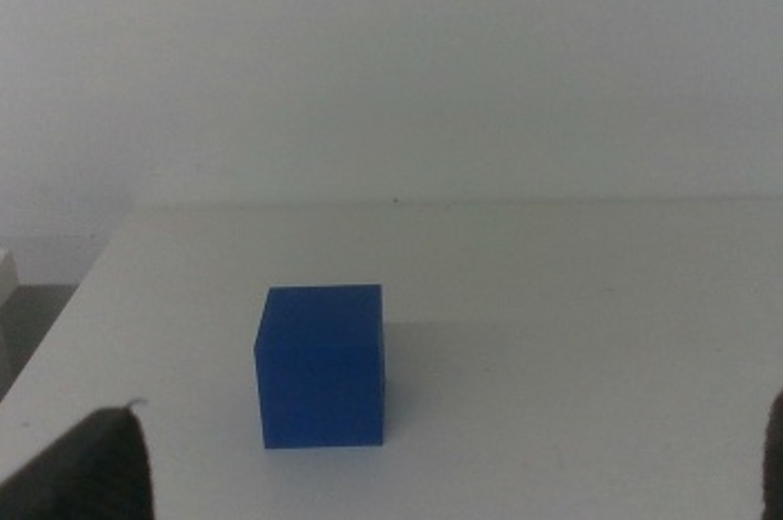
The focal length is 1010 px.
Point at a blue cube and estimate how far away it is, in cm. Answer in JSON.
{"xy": [323, 323], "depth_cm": 41.9}
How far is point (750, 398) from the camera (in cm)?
45.2
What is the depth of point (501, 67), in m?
0.61
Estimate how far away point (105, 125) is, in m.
0.63
